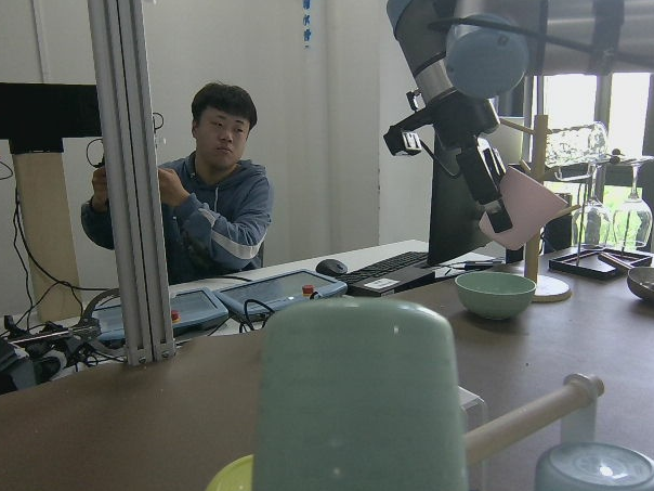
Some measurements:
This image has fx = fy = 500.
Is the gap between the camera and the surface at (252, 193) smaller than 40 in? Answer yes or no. no
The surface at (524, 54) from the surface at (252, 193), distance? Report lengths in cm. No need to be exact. approximately 117 cm
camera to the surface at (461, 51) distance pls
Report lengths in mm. approximately 487 mm
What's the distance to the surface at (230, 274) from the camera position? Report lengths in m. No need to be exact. approximately 1.51 m
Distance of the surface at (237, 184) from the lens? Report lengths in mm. approximately 1566 mm
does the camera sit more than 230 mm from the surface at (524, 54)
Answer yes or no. yes
